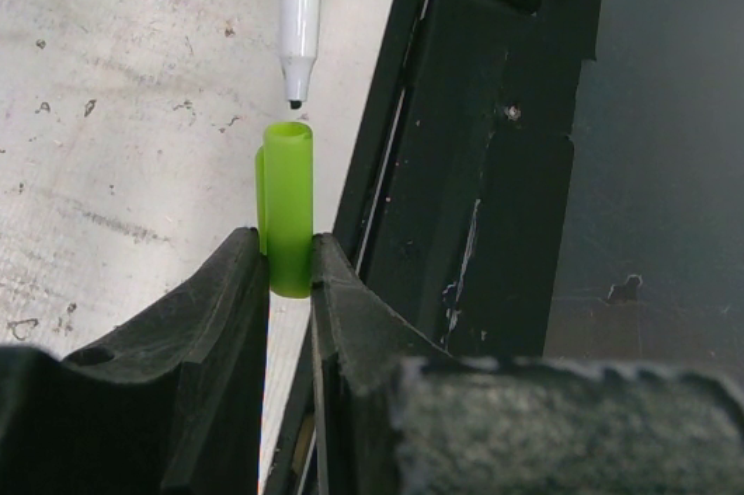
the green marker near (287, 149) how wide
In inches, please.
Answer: Around 0.5 inches, I'd say.
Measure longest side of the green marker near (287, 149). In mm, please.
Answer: Roughly 41 millimetres.
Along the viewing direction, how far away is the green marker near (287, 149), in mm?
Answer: Estimated at 131 millimetres.
